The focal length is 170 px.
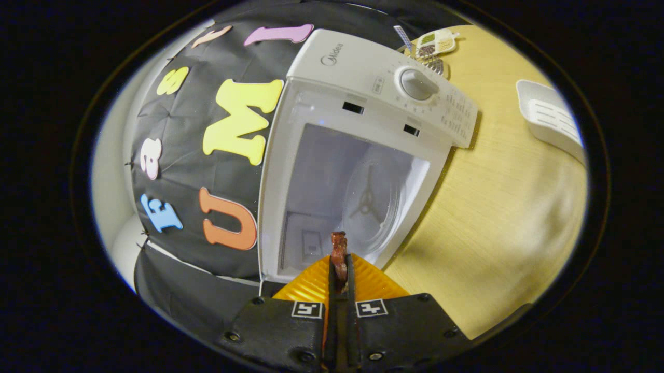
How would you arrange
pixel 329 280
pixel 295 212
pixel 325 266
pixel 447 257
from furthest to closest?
1. pixel 295 212
2. pixel 447 257
3. pixel 325 266
4. pixel 329 280

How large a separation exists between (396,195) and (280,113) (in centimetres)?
21.4

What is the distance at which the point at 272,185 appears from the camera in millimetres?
169

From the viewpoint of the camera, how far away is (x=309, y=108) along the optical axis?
0.454 feet

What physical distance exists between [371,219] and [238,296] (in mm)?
885

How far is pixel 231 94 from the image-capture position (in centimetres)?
43.9

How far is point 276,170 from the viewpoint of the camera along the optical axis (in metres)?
0.162

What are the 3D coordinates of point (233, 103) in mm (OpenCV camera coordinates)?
(-386, -375, 458)

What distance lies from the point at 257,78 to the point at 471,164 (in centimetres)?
69.5

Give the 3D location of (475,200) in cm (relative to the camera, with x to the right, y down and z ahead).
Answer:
(17.9, 1.5, 15.5)

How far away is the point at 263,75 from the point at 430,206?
27.10 inches

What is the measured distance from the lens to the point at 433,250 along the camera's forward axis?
20.1 centimetres

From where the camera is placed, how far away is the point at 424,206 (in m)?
0.246

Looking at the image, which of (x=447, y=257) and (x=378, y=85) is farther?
(x=447, y=257)

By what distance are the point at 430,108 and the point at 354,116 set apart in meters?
0.080

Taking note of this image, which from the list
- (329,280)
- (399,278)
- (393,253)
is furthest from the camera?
(393,253)

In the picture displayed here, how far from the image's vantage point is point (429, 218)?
229mm

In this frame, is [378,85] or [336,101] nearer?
[378,85]

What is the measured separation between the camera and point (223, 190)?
1.904 ft

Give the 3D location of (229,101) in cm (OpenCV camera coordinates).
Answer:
(-41.0, -38.7, 45.1)

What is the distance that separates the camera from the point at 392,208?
0.849ft

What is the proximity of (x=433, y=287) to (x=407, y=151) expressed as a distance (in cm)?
22.3

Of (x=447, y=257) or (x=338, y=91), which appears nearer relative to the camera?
(x=338, y=91)
